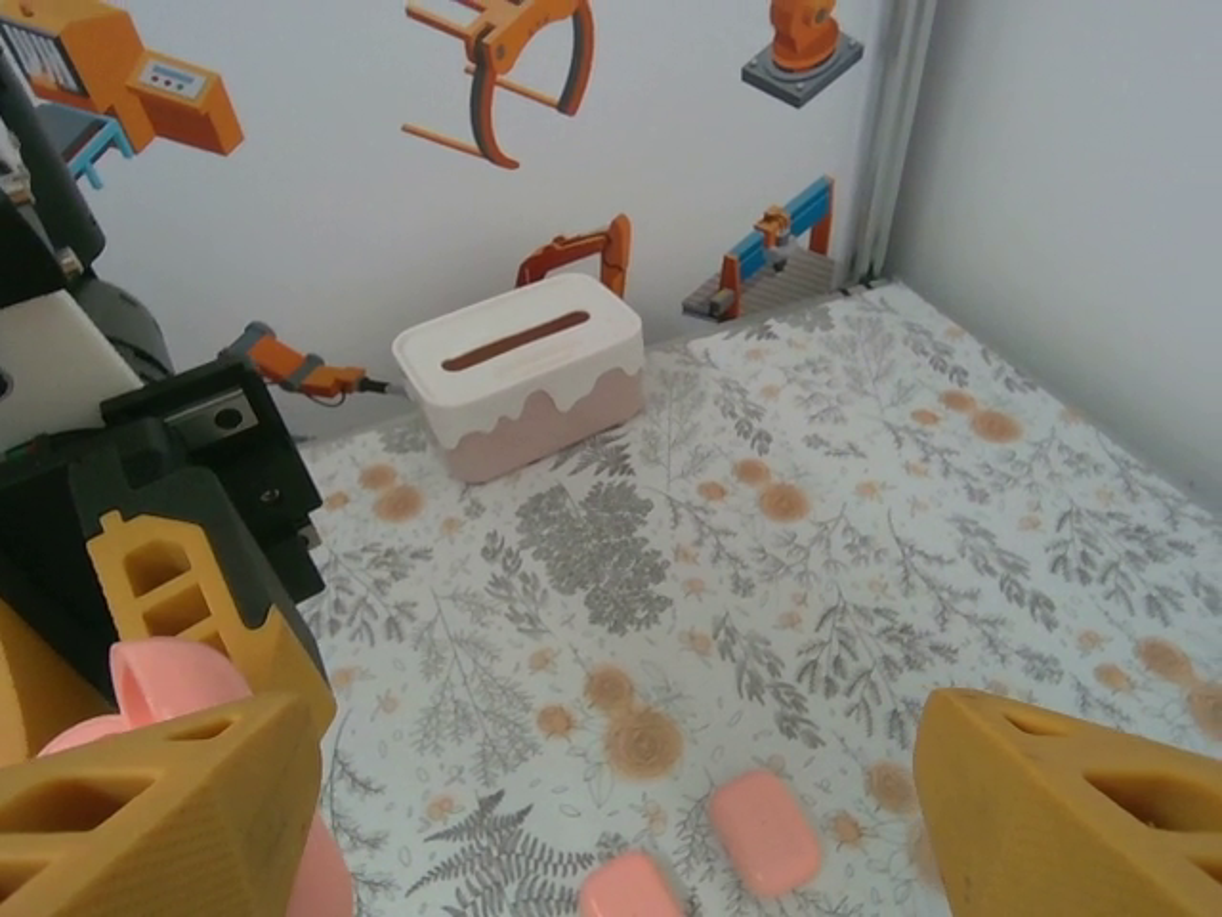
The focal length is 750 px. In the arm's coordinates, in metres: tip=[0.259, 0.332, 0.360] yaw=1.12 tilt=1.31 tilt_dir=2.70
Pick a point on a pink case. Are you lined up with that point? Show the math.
Pink case: at (760, 826)
Going straight down, the gripper lands: below the picture
Gap right in the picture ≈ 0.060 m
Gap up in the picture ≈ 0.118 m
Picture right, in the arm's axes = (cos(yaw), sin(yaw)) = (cos(1.12), sin(1.12)) = (0.436, 0.900)
Picture up, in the arm's axes = (-sin(yaw), cos(yaw)) = (-0.900, 0.436)
Move = gap right × picture right + gap up × picture up = 0.060 × (0.436, 0.900) + 0.118 × (-0.900, 0.436) = (-0.080, 0.105) m
Target = tip + move = (0.259, 0.332) + (-0.080, 0.105) = (0.179, 0.437) m
Length of the move = √((-0.080)² + 0.105²) = 0.132 m
Lined up (within 0.02 m)? 0.132 ≥ 0.02, so no
